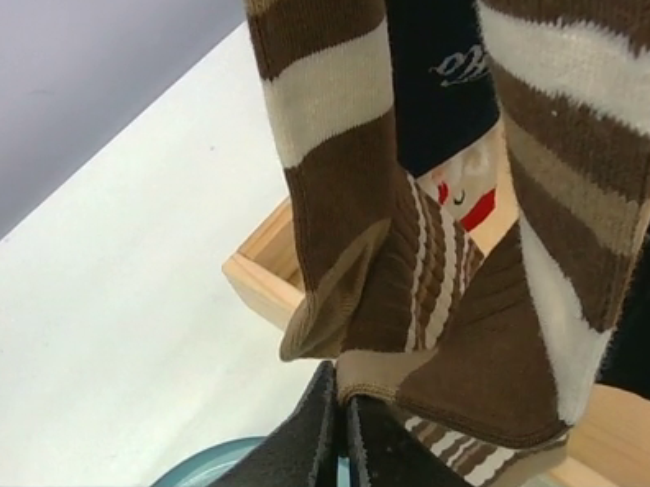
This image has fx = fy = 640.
Quick one: depth of the point at (100, 266), in centimeters? Answer in JSON.
Answer: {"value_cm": 53.1}
Quick one: depth of the point at (169, 223), in centimeters? Answer in JSON.
Answer: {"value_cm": 53.9}
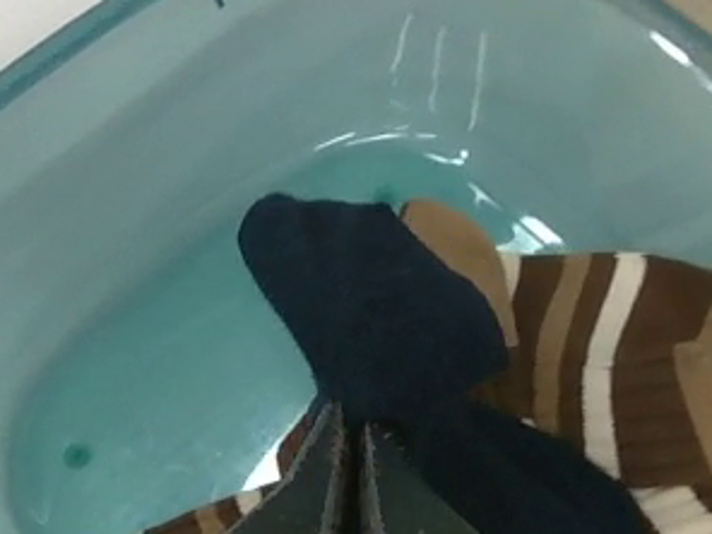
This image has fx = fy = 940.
Quick one: depth of the point at (15, 30), in centimeters? Answer in JSON.
Answer: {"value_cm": 35.7}
Quick one: depth of the point at (542, 289), in centimeters? Answer in JSON.
Answer: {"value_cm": 28.5}
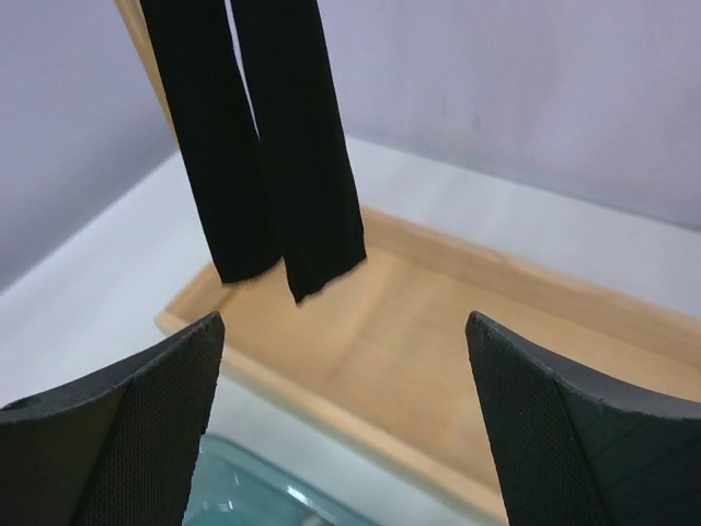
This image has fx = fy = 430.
Quick one: depth of the point at (45, 364), in centimeters? Answer in JSON.
Answer: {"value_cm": 46.5}
Quick one: depth of the point at (402, 388), in centimeters? Answer in JSON.
Answer: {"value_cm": 41.2}
